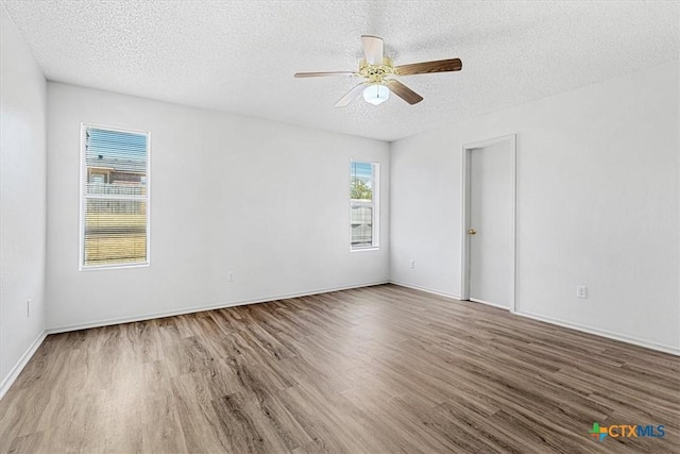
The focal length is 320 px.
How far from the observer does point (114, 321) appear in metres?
3.62

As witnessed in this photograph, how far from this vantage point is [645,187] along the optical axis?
3.02 metres

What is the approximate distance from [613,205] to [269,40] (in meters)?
3.56

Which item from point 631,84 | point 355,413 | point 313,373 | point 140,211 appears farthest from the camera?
point 140,211

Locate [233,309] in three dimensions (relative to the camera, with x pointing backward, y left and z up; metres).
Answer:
(-4.23, 1.39, -1.08)

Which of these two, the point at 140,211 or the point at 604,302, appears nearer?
the point at 604,302

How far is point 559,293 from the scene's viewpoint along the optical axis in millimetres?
3629

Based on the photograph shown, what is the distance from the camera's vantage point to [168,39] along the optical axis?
99.6 inches

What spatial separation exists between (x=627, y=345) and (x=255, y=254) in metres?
4.24

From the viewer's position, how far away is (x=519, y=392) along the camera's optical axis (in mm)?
2193

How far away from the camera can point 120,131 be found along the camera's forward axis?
3719mm

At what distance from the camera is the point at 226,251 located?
434cm

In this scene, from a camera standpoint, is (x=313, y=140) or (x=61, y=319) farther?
(x=313, y=140)

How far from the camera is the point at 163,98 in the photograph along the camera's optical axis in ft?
12.4

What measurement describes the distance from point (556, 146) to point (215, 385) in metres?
4.11

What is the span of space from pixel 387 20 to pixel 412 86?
1.20 meters

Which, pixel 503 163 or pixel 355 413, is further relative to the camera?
pixel 503 163

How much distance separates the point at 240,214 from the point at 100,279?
5.63 feet

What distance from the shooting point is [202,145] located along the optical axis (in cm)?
414

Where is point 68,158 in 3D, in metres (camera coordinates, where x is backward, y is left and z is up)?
(-3.40, 2.85, 0.71)

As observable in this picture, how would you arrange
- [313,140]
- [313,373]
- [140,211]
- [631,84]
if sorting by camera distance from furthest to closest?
[313,140], [140,211], [631,84], [313,373]

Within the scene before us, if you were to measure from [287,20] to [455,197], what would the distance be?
3394 millimetres

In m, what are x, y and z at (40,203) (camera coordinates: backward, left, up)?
(-3.10, 2.86, 0.22)
